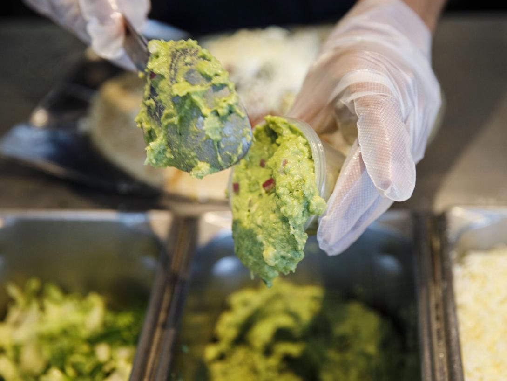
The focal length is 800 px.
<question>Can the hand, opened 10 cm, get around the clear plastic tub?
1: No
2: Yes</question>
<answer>2</answer>
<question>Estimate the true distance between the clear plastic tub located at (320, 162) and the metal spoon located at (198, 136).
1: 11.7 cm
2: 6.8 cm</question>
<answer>2</answer>
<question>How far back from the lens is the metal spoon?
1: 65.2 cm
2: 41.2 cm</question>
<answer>2</answer>
